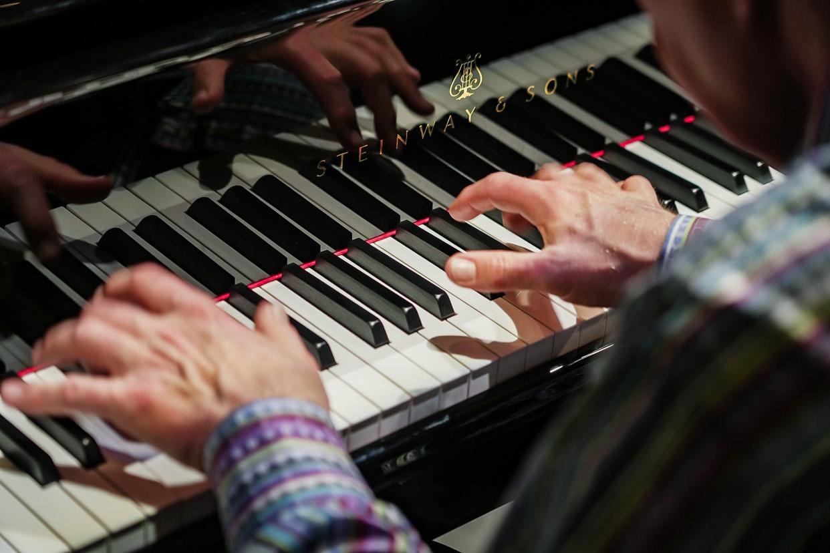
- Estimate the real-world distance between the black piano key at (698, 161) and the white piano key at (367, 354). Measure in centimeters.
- It's about 34.1 cm.
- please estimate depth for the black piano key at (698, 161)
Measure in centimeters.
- Somewhere near 123.1 cm.
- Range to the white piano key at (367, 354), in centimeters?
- It's 101.1 cm away.
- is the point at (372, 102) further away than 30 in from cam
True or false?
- True.
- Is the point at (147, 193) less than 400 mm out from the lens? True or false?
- False.
